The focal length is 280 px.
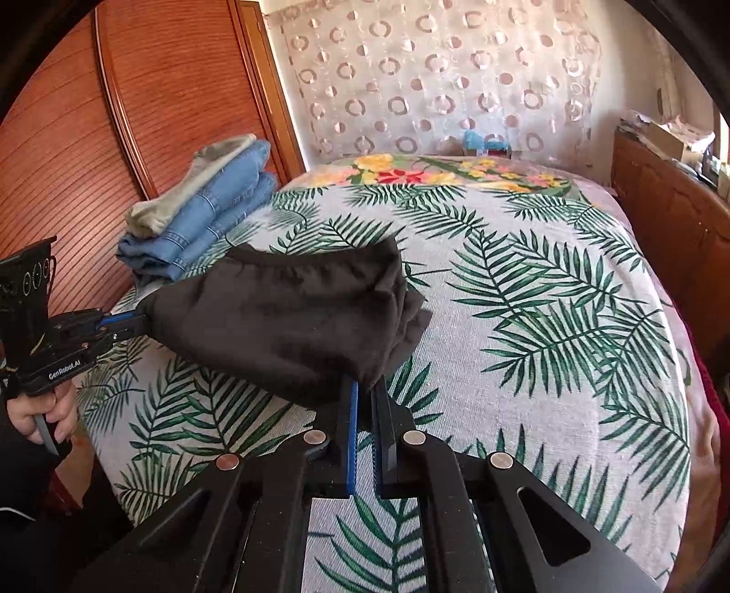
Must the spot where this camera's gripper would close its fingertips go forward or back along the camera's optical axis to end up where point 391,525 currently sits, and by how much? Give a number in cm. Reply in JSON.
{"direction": "back", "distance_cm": 2.2}

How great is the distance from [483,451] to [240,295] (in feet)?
0.589

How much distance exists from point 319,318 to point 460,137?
1.978 meters

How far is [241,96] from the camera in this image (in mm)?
886

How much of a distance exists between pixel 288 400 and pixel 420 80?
2016 millimetres

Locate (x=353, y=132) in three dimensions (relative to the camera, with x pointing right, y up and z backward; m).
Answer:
(-0.060, 1.339, -1.831)

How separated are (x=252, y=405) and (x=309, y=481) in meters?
0.118

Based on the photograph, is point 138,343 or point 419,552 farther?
point 138,343

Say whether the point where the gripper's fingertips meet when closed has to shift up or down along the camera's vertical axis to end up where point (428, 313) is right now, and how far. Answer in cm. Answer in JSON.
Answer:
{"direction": "up", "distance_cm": 3.8}

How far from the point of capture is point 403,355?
165 millimetres

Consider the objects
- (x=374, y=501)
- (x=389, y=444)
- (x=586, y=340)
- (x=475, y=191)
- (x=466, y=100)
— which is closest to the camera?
(x=389, y=444)

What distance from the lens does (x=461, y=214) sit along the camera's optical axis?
10.86 inches

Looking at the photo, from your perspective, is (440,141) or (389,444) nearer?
(389,444)

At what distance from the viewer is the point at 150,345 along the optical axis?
0.772 ft

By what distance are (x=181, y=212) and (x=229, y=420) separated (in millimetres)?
282

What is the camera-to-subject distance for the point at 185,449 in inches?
6.02

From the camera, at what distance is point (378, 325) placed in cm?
15.7

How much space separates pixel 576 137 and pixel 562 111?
198mm

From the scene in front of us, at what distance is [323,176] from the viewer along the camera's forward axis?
3.850ft

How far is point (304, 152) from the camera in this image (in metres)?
2.090

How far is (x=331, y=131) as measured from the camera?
187.3 cm

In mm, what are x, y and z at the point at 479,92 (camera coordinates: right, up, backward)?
(736, 1400, -1313)

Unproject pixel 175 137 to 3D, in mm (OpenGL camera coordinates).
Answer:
(-633, 607, -694)

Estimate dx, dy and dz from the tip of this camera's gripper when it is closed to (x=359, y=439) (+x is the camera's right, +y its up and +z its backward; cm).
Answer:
(-0.2, -2.7, -1.0)

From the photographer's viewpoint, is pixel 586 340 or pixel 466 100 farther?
pixel 466 100

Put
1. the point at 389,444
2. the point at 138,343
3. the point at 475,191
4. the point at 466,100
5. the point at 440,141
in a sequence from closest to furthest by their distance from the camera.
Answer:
1. the point at 389,444
2. the point at 138,343
3. the point at 475,191
4. the point at 466,100
5. the point at 440,141

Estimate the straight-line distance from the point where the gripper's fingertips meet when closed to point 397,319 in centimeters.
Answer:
5.2
